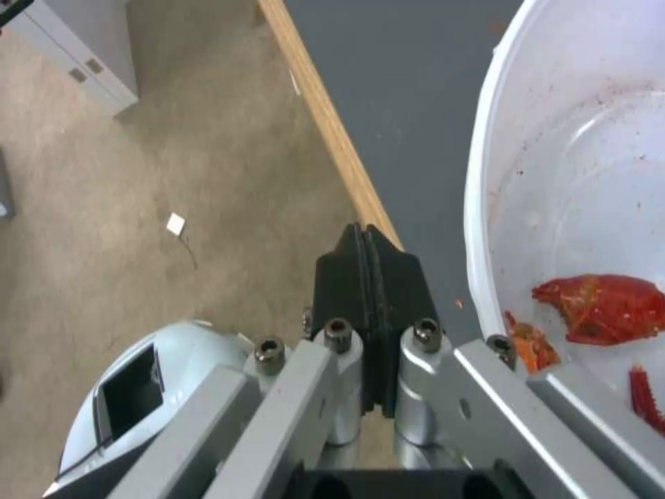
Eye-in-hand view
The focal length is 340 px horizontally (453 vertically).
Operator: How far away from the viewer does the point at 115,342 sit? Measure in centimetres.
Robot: 114.8 cm
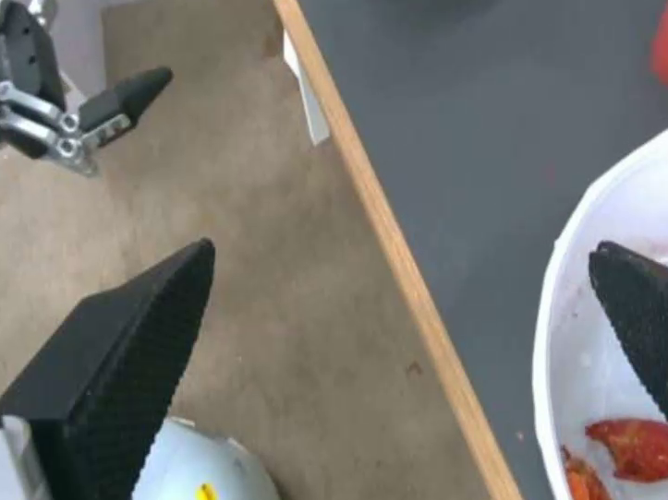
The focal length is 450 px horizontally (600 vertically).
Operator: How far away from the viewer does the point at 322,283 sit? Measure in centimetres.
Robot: 117.9 cm
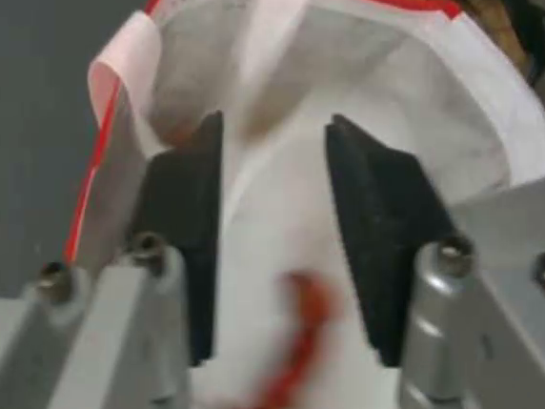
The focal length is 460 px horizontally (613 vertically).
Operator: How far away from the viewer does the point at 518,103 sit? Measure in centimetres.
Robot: 29.2 cm
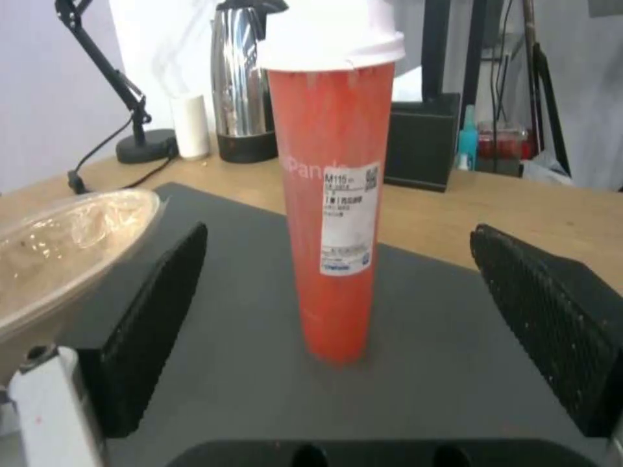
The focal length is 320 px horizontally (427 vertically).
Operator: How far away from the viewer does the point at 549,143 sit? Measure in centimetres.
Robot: 227.3 cm
